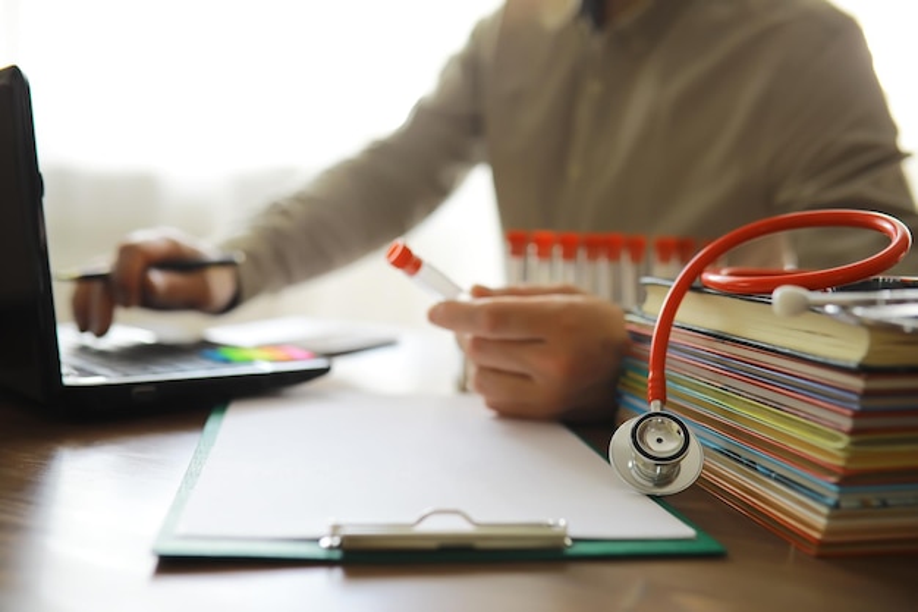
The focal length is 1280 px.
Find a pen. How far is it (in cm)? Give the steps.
Position in the image: (157, 266)
Edge pixels: (54, 278), (242, 259)
Size in the image = √((242 − 54)² + (278 − 259)²) = 189 px
Physical size ≈ 14.2 cm
Distance = focal length × physical size / size in the image = 1280 × 14.2 / 189 = 96.2 cm
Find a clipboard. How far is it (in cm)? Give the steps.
Position in the image: (405, 533)
Edge pixels: (172, 507), (722, 546)
Size in the image = √((722 − 172)² + (546 − 507)²) = 551 px
Physical size ≈ 23.4 cm
Distance = focal length × physical size / size in the image = 1280 × 23.4 / 551 = 54.4 cm
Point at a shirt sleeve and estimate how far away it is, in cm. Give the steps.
Position in the image: (373, 185)
Edge pixels: (238, 300), (499, 15)
Size in the image = √((499 − 238)² + (300 − 15)²) = 386 px
Physical size ≈ 38.8 cm
Distance = focal length × physical size / size in the image = 1280 × 38.8 / 386 = 128.7 cm
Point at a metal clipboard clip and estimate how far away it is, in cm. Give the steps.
Position in the image: (448, 536)
Edge pixels: (318, 542), (568, 536)
Size in the image = √((568 − 318)² + (542 − 536)²) = 250 px
Physical size ≈ 10.6 cm
Distance = focal length × physical size / size in the image = 1280 × 10.6 / 250 = 54.3 cm
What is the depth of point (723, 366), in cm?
61.3
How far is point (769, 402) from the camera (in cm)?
57.9
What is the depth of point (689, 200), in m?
1.133
